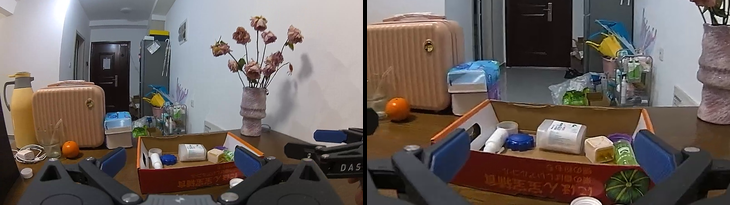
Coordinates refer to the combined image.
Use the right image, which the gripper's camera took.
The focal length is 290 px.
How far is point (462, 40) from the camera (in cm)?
78.7
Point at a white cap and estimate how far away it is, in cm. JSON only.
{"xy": [585, 204], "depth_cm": 34.4}
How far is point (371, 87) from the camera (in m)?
0.655
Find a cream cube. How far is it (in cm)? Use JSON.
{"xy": [599, 149], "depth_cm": 47.0}
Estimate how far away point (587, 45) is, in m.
3.303
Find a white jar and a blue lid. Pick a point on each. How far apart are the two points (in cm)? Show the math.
White jar: at (561, 136), depth ≈ 50.9 cm
Blue lid: at (519, 141), depth ≈ 53.0 cm
Difference across the image ≈ 7.9 cm
Depth difference = 53.0 − 50.9 = 2.1 cm
Total distance = √(difference across the image² + depth difference²) = √(7.9² + 2.1²) = 8.2 cm
